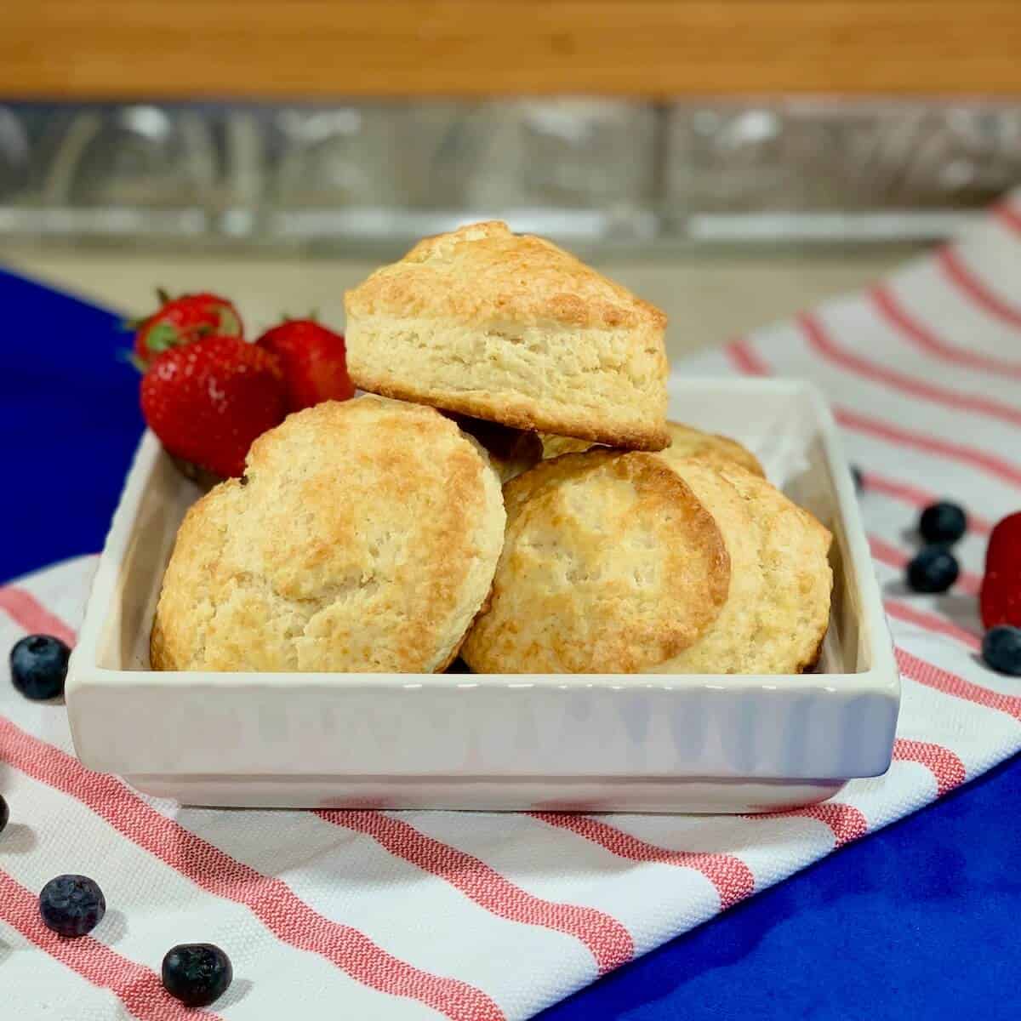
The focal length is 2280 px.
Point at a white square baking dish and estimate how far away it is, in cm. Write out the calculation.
Pixel: (501, 709)
Edge pixels: (72, 715), (893, 659)
Size in the image = √((893 − 72)² + (715 − 659)²) = 823 px
True size ≈ 17.0 cm
Depth = focal length × true size ÷ size in the image = 2280 × 17.0 ÷ 823 = 47.1 cm
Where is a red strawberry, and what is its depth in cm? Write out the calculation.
Pixel: (213, 400)
Edge pixels: (145, 417), (282, 384)
Size in the image = √((282 − 145)² + (417 − 384)²) = 141 px
True size ≈ 3.5 cm
Depth = focal length × true size ÷ size in the image = 2280 × 3.5 ÷ 141 = 56.6 cm
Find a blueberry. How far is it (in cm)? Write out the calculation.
Pixel: (196, 973)
Edge pixels: (162, 971), (233, 975)
Size in the image = √((233 − 162)² + (975 − 971)²) = 71 px
True size ≈ 1.4 cm
Depth = focal length × true size ÷ size in the image = 2280 × 1.4 ÷ 71 = 45.0 cm
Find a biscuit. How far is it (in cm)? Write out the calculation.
Pixel: (335, 550)
Edge pixels: (151, 638), (494, 476)
Size in the image = √((494 − 151)² + (638 − 476)²) = 379 px
True size ≈ 7.9 cm
Depth = focal length × true size ÷ size in the image = 2280 × 7.9 ÷ 379 = 47.5 cm
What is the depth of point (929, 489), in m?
0.689
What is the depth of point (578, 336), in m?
0.490
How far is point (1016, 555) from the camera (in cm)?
58.4
